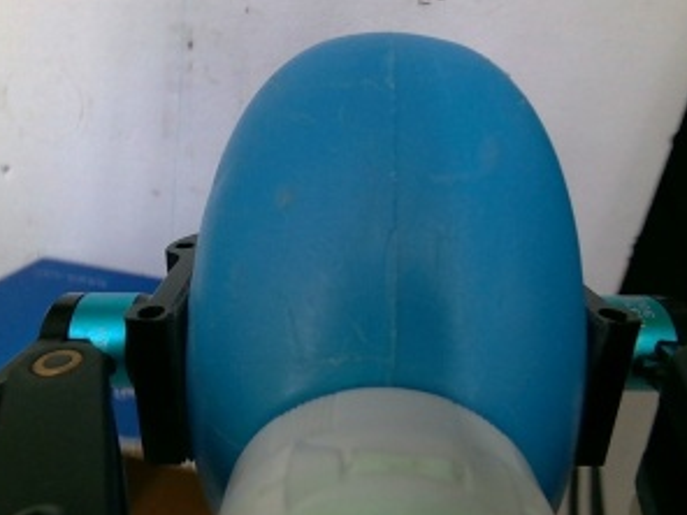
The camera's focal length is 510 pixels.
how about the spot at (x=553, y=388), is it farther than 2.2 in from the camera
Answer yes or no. Yes.
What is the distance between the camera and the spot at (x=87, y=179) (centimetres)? Estimated at 31.7 cm.
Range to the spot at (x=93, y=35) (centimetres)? Close to 29.0 cm.
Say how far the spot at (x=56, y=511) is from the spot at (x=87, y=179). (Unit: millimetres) About 313 mm apart.
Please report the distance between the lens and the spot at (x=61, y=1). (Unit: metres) 0.284 m or so.
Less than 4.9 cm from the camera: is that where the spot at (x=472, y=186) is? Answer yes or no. No.
